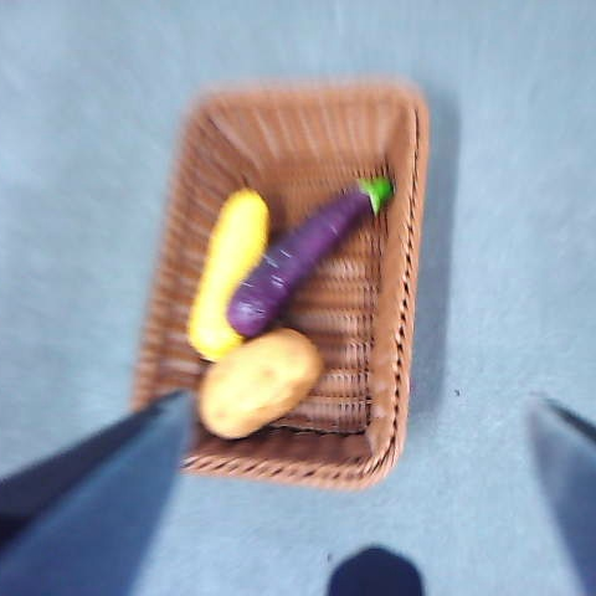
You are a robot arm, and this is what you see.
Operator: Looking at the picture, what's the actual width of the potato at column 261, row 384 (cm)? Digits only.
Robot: 5.4
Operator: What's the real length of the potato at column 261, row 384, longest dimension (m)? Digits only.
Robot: 0.090
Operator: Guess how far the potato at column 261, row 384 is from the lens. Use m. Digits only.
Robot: 0.366
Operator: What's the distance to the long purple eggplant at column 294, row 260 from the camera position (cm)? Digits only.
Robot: 38.2
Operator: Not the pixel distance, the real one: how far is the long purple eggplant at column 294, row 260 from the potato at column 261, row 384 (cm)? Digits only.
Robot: 8.6
